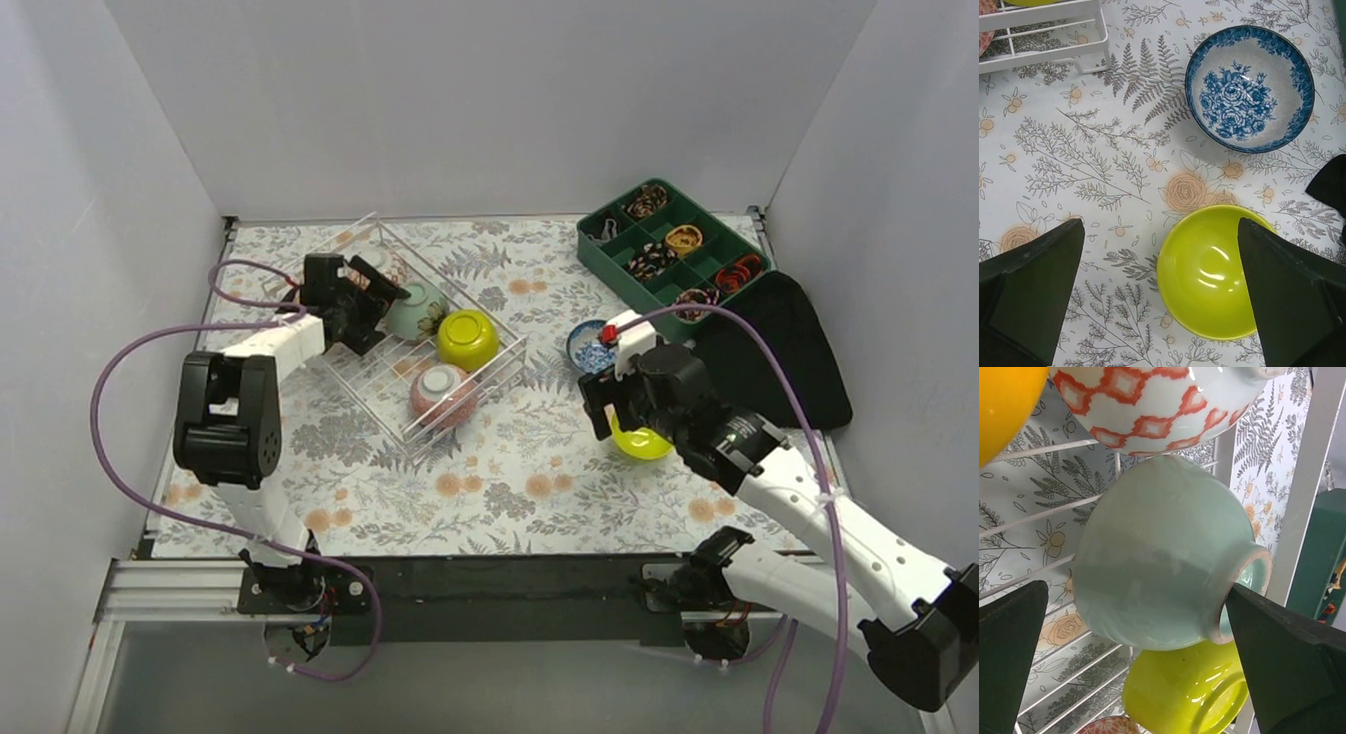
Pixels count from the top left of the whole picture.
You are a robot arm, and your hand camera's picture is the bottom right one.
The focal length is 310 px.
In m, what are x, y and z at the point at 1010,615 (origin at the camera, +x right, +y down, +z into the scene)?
(-0.054, 0.023, 0.104)

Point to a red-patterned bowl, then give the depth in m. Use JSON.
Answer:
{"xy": [1152, 401], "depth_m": 0.105}

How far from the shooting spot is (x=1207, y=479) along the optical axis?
6.03 inches

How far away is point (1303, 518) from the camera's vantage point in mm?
185

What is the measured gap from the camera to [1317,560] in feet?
1.517

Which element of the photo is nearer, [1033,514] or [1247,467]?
[1033,514]

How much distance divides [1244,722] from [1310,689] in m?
0.252

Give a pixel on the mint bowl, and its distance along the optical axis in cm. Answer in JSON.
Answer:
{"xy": [1160, 556], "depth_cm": 13.2}

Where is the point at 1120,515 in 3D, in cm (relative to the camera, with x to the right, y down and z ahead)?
(-1.9, -1.6, 13.7)

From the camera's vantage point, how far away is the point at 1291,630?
90 mm

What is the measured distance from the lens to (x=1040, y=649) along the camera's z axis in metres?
0.208

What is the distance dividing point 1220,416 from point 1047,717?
25.1 cm

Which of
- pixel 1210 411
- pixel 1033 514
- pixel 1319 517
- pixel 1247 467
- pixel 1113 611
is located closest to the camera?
pixel 1210 411

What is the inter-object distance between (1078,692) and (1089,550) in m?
0.176

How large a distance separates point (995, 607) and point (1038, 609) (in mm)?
34

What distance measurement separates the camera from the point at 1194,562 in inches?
5.24

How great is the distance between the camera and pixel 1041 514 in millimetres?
170

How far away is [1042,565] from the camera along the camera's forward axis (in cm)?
18.7

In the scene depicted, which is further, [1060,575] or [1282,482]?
[1282,482]
